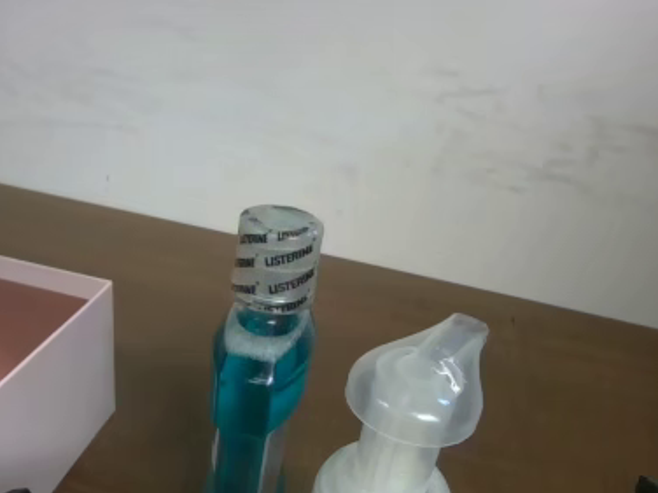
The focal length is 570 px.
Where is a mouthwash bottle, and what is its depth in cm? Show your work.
Pixel: (266, 334)
Edge pixels: (215, 391), (295, 407)
Apparent size = √((295 - 215)² + (407 - 391)²) = 82 px
Real size ≈ 3.1 cm
Depth = focal length × real size / apparent size = 570 × 3.1 / 82 = 21.5 cm
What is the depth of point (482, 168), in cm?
55.5
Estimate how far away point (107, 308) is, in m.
0.313
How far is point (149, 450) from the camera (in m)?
0.336
